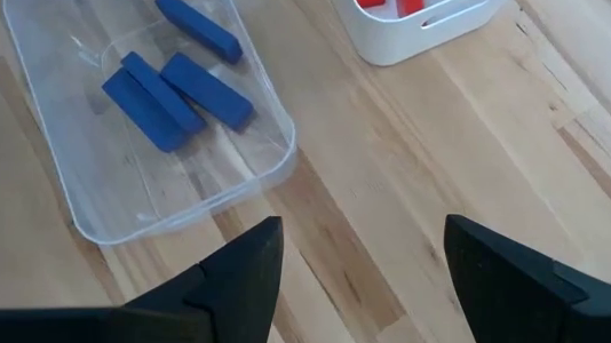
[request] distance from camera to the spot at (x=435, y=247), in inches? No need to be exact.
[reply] Approx. 11 inches.
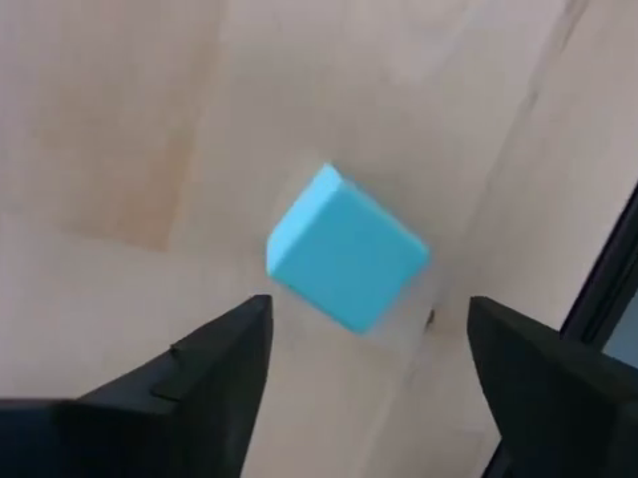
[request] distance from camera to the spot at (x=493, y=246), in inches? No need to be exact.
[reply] Approx. 6 inches.
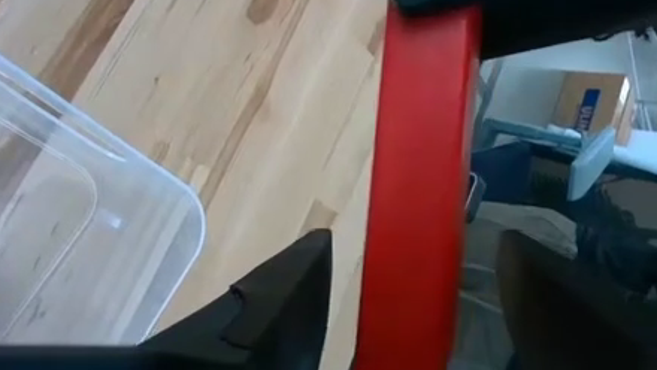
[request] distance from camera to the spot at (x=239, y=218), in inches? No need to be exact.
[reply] Approx. 13 inches.
